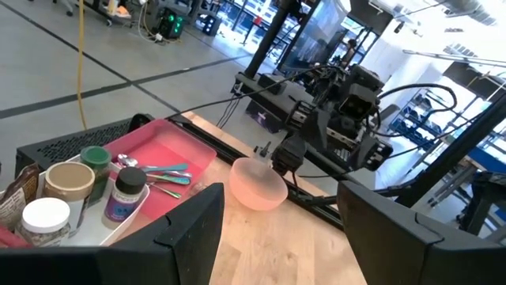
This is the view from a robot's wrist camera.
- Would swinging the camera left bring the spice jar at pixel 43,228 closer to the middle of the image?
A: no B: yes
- B: yes
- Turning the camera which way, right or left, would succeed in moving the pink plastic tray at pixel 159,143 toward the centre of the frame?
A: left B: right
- A: left
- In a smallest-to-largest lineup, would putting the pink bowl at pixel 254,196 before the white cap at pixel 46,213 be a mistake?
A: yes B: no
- A: yes
